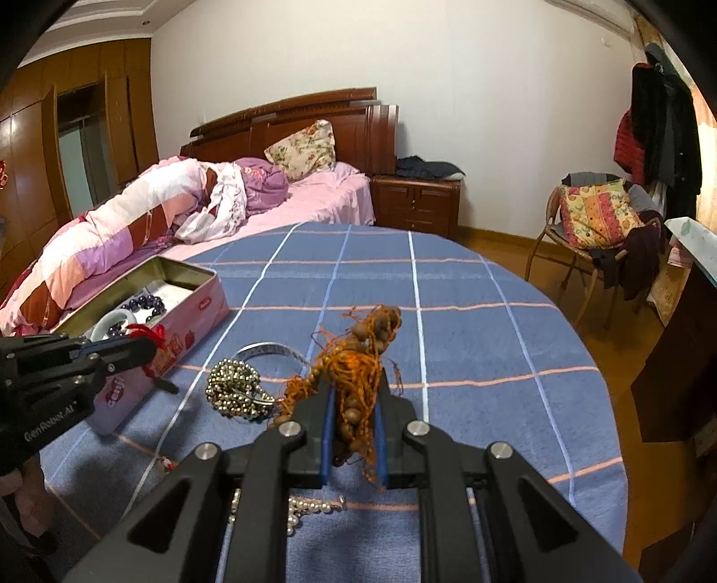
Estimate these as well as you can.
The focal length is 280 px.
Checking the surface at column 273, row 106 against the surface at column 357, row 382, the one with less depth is the surface at column 357, row 382.
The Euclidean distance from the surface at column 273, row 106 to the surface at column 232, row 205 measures 1298 millimeters.
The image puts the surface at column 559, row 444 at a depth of 124 millimeters.
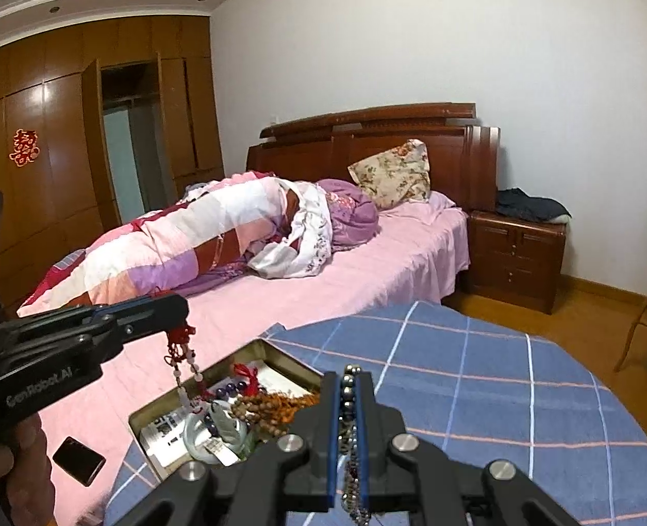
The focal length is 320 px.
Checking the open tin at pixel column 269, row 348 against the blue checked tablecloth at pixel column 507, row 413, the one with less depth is the blue checked tablecloth.
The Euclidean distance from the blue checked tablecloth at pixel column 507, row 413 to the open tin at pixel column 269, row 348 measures 290 millimeters.
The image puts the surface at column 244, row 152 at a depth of 2996 millimeters.
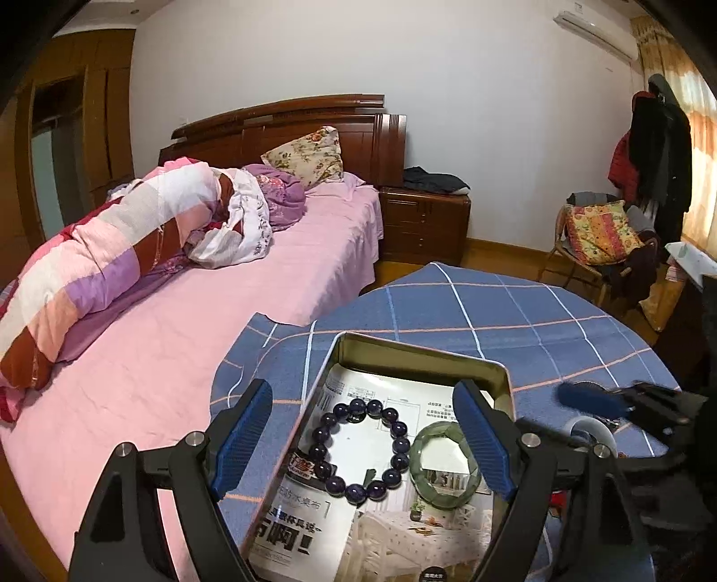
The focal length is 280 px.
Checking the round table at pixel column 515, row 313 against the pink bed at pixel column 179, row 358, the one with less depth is the round table.
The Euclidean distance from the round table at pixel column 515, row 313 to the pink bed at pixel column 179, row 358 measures 576 millimeters.
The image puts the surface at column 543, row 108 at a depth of 1224 millimeters.
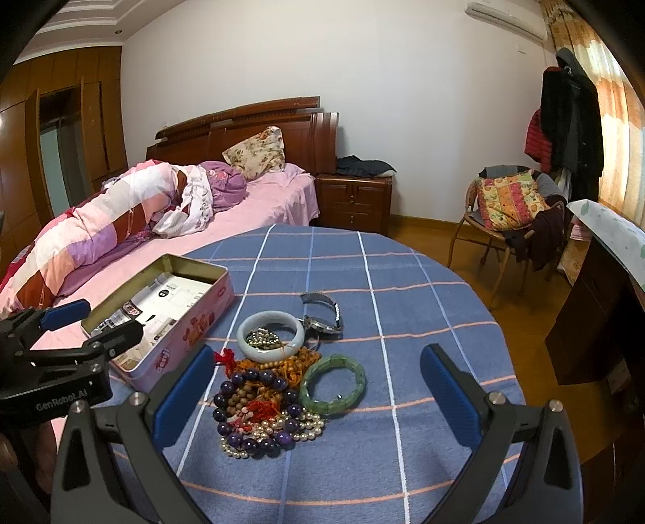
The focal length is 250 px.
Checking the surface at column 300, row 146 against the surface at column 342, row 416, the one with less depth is the surface at column 342, row 416.
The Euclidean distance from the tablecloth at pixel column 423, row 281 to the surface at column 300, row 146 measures 1648 millimeters.
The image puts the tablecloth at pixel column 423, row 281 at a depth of 349 millimeters.
